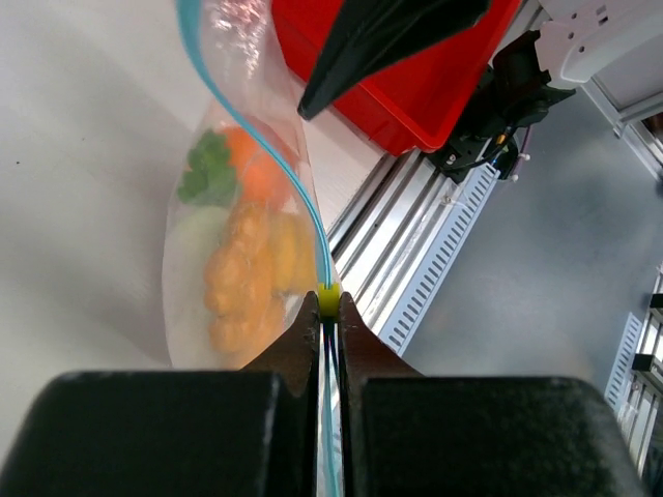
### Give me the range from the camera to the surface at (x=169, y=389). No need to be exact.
3 cm

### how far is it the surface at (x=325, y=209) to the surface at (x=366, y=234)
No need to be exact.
6 cm

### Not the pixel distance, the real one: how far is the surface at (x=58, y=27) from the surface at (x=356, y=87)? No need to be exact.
28 cm

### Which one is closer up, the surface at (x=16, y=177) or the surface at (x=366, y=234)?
The surface at (x=16, y=177)

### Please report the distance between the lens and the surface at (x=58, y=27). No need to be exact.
37 cm

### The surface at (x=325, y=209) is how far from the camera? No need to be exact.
46 cm

